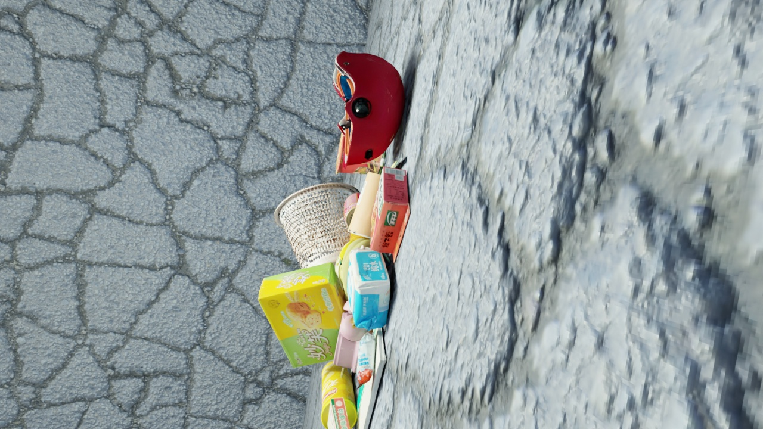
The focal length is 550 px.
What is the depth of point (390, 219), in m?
0.920
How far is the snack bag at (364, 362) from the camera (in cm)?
90.2
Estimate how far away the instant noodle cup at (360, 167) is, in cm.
140.1
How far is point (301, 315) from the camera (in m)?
1.111
